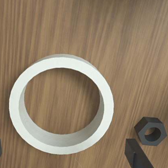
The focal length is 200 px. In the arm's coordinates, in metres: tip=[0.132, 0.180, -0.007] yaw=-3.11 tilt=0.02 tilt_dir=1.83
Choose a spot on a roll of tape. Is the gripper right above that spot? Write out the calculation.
Roll of tape: pixel (58, 140)
Going straight down, the gripper lands at: (64, 108)
Gap right in the image ≈ -0.006 m
Gap up in the image ≈ -0.029 m
Image right, in the arm's axes = (cos(yaw), sin(yaw)) = (cos(-3.11), sin(-3.11)) = (-1.000, -0.032)
Image up, in the arm's axes = (-sin(yaw), cos(yaw)) = (0.032, -1.000)
Move = gap right × image right + gap up × image up = -0.006 × (-1.000, -0.032) + (-0.029) × (0.032, -1.000) = (0.005, 0.029) m
Target = tip + move = (0.132, 0.180) + (0.005, 0.029) = (0.137, 0.209) m
Distance to move = √(0.005² + 0.029²) = 0.029 m
Lined up (within 0.02 m)? 0.029 ≥ 0.02, so no
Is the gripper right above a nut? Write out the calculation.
Nut: pixel (152, 137)
Going straight down, the gripper lands at: (64, 108)
Gap right in the image ≈ 0.091 m
Gap up in the image ≈ -0.030 m
Image right, in the arm's axes = (cos(yaw), sin(yaw)) = (cos(-3.11), sin(-3.11)) = (-1.000, -0.032)
Image up, in the arm's axes = (-sin(yaw), cos(yaw)) = (0.032, -1.000)
Move = gap right × image right + gap up × image up = 0.091 × (-1.000, -0.032) + (-0.030) × (0.032, -1.000) = (-0.092, 0.027) m
Target = tip + move = (0.132, 0.180) + (-0.092, 0.027) = (0.040, 0.207) m
Distance to move = √((-0.092)² + 0.027²) = 0.096 m
Lined up (within 0.02 m)? 0.096 ≥ 0.02, so no
